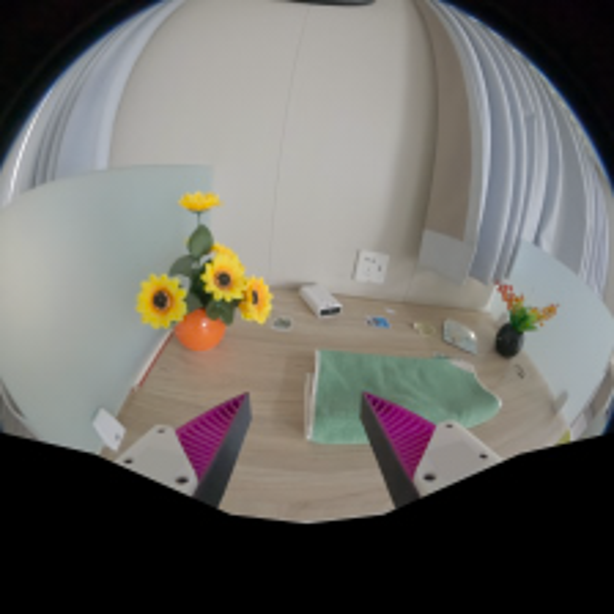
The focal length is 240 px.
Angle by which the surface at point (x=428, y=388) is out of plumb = 86 degrees
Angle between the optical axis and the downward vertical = 60 degrees
